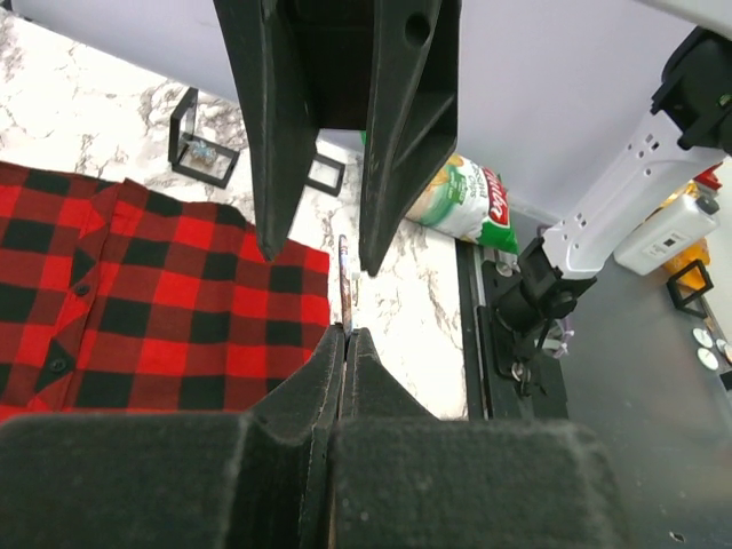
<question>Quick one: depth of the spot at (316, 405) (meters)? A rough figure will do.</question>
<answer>Approximately 0.08 m.</answer>
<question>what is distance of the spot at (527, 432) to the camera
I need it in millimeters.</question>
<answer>It's 33 mm away.</answer>
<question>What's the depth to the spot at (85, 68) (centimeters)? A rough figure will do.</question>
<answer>About 60 cm from the camera.</answer>
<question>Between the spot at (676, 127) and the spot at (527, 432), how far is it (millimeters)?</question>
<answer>My estimate is 454 mm.</answer>
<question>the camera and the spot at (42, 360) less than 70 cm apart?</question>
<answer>yes</answer>
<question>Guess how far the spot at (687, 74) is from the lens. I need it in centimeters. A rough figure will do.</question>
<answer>Maybe 37 cm.</answer>
